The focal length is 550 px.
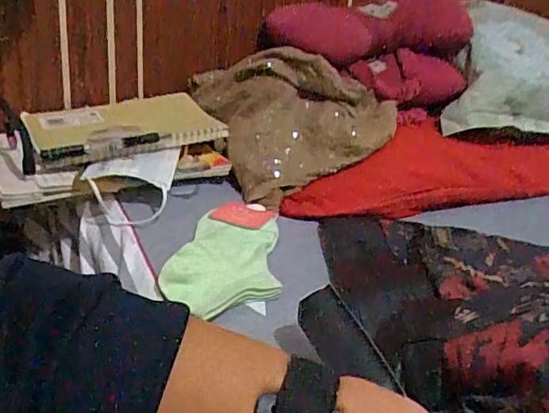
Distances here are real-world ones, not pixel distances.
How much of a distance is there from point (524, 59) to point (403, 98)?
0.22 meters

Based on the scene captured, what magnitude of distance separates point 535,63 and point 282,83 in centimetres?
42.6

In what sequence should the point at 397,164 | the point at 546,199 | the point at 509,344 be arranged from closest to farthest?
the point at 509,344
the point at 397,164
the point at 546,199

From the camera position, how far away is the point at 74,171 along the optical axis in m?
0.55

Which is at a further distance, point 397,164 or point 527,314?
point 397,164

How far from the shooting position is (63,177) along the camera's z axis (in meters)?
0.55

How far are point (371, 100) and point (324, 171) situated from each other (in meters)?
0.17

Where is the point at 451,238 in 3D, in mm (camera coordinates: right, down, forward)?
(190, 34, 594)

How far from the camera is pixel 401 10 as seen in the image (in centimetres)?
81.1

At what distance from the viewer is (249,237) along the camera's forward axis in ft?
1.82

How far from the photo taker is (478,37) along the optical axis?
866mm

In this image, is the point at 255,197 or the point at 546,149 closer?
the point at 255,197

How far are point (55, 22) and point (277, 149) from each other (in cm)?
27.7

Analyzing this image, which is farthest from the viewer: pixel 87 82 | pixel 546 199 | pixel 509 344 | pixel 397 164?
pixel 546 199

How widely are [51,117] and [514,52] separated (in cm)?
67.5

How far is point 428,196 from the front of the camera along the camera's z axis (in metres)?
0.72

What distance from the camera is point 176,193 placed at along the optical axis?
2.035 ft

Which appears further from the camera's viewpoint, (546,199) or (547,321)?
(546,199)

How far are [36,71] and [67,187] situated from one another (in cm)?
19.3

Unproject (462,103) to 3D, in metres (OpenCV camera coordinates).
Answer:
(0.273, -0.149, 0.804)

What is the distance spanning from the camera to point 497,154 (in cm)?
83.2

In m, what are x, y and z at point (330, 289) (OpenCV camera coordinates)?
(0.042, 0.062, 0.415)

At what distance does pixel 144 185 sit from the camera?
56.3cm
